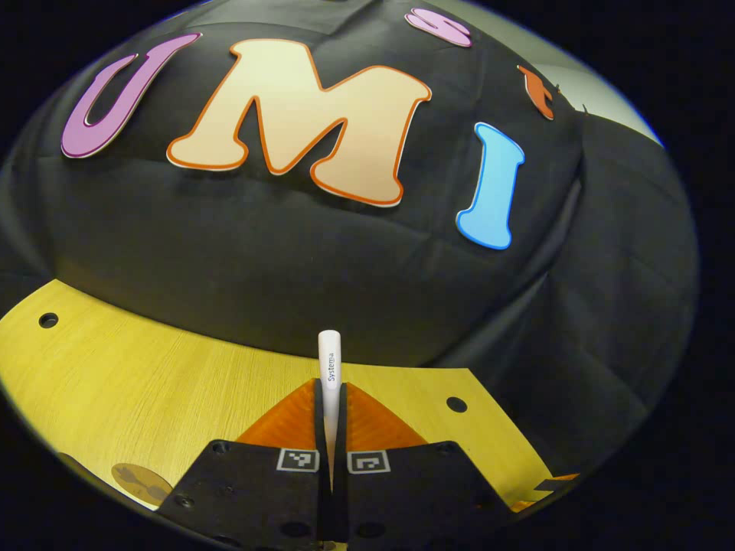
The white toothbrush at pixel x=330, y=358 is at a depth of 13.6 cm.
The z-distance from the camera to point x=383, y=151 is 32.0 cm.
The real-world distance between point x=313, y=232 and the white toothbrush at pixel x=330, y=358 is approximately 24.9 cm.
